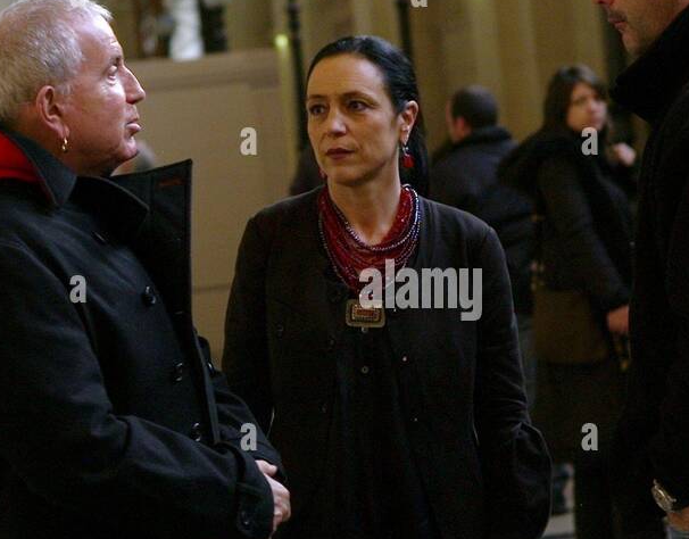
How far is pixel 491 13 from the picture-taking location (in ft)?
65.0

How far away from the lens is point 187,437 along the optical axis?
317cm

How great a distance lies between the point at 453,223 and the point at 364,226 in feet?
0.58

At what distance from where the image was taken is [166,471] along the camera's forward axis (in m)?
3.04

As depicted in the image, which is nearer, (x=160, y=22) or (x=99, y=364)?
(x=99, y=364)

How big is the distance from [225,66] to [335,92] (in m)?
11.6

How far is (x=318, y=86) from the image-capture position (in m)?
3.76

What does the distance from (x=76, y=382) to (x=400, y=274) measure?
98cm

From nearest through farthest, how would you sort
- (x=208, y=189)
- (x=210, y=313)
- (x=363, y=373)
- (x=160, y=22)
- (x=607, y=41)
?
(x=363, y=373) < (x=210, y=313) < (x=208, y=189) < (x=607, y=41) < (x=160, y=22)

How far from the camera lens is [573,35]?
62.5 ft

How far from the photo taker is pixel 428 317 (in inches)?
149

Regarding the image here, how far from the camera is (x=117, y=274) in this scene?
322cm

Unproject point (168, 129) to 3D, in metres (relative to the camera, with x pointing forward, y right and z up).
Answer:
(14.01, -1.23, 0.98)

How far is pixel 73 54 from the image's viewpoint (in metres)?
3.16

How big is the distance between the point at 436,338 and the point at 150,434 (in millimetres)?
874

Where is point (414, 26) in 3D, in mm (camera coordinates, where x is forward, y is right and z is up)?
(24787, 872, 3016)

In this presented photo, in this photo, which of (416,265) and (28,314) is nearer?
(28,314)

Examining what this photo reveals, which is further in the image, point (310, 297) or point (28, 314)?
point (310, 297)

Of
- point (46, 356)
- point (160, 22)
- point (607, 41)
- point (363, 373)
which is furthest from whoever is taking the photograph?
point (160, 22)

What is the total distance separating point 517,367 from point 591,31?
1477 cm

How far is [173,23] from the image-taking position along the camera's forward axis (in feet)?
102

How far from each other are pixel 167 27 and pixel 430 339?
90.6 feet

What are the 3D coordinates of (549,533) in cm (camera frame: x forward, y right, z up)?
(929, 97, -125)
